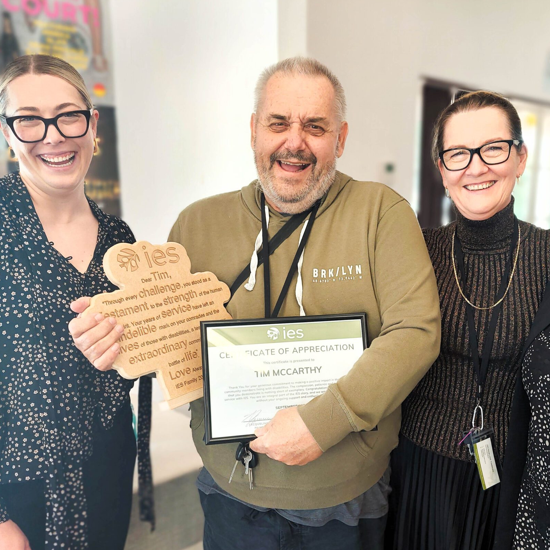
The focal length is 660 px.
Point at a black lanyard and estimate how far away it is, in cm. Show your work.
Pixel: (494, 311)
Endpoints: (476, 403), (515, 218)
Size in the image = sqrt((515 - 476)**2 + (403 - 218)**2) = 189 px
Real size ~ 36.0 cm
Depth = focal length * real size / size in the image = 660 * 36.0 / 189 = 125.7 cm
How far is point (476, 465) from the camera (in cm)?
127.2
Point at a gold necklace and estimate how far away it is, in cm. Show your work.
Pixel: (509, 275)
Endpoints: (454, 272), (514, 271)
Size in the image = sqrt((514 - 454)**2 + (272 - 271)**2) = 60 px
Real size ~ 11.6 cm
Depth = focal length * real size / size in the image = 660 * 11.6 / 60 = 127.6 cm
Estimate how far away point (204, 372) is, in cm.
108.3
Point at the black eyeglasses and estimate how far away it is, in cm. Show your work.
Pixel: (41, 125)
Endpoints: (9, 126), (90, 123)
Size in the image = sqrt((90 - 9)**2 + (126 - 123)**2) = 81 px
Real size ~ 12.6 cm
Depth = focal length * real size / size in the image = 660 * 12.6 / 81 = 102.7 cm
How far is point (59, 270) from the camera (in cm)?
106.7
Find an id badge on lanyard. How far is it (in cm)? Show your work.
Pixel: (482, 431)
Endpoints: (482, 487), (516, 221)
Size in the image = sqrt((516 - 482)**2 + (487 - 221)**2) = 268 px
Real size ~ 50.6 cm
Depth = focal length * real size / size in the image = 660 * 50.6 / 268 = 124.6 cm
